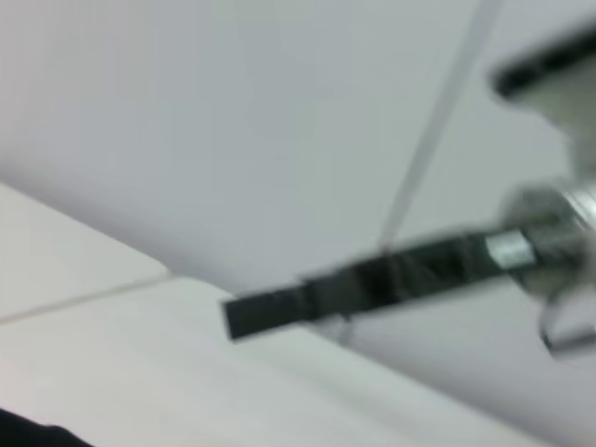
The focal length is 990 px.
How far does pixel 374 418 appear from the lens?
0.735 metres

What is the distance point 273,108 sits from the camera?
0.913m

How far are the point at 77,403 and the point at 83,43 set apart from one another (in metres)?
0.477

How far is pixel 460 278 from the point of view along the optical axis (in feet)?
1.634

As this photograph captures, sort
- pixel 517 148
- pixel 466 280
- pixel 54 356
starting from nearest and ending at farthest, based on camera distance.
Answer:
pixel 466 280, pixel 54 356, pixel 517 148

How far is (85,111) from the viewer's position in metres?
0.969

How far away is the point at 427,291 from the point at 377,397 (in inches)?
11.81

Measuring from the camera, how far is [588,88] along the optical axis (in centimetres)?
52.8

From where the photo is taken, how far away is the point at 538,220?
51.5 cm

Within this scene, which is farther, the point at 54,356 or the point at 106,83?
the point at 106,83

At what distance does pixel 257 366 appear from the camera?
2.462ft

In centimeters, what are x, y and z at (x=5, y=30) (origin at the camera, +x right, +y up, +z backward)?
(-29.0, 19.3, -98.4)

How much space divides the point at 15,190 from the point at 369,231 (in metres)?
0.363

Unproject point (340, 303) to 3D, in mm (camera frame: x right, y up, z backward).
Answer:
(22, -42, -522)

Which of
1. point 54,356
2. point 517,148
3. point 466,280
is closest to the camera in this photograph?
point 466,280

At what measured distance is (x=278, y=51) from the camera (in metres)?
0.907

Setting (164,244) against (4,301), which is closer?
(4,301)

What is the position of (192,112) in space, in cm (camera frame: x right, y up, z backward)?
(-10.0, 10.5, -93.7)

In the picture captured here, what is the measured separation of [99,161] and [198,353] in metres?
0.307

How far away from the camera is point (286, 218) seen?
916 mm

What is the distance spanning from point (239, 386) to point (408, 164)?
28.0 cm

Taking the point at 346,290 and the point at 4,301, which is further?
the point at 4,301

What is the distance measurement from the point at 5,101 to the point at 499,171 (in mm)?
491
